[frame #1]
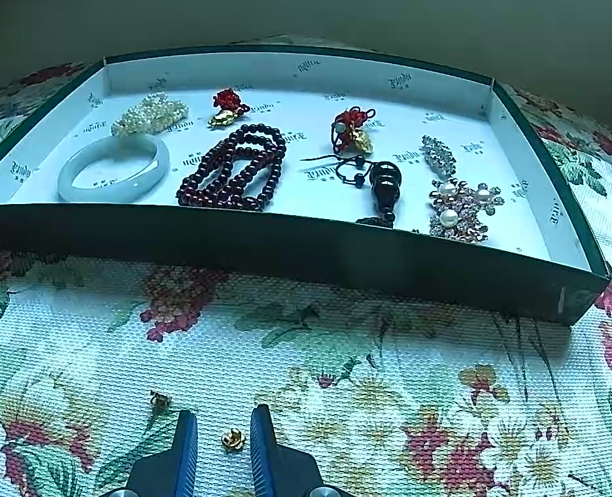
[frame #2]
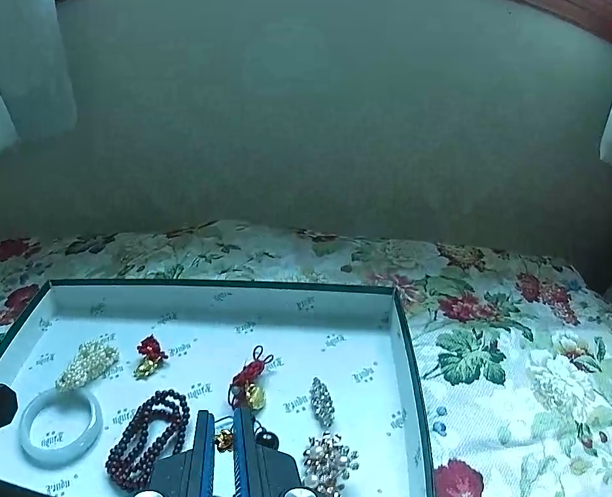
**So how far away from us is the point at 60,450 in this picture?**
approximately 20.8 cm

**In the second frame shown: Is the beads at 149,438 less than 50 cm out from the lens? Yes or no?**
yes

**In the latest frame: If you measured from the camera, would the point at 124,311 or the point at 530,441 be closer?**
the point at 530,441

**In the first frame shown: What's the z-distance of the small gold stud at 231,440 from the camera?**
approximately 11.8 cm

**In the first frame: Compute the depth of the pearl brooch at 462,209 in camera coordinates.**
approximately 19.0 cm

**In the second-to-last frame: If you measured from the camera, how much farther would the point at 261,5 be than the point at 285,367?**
approximately 31.7 cm

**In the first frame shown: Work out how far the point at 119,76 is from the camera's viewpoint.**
approximately 31.1 cm

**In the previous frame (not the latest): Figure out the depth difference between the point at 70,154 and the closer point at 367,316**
approximately 8.4 cm

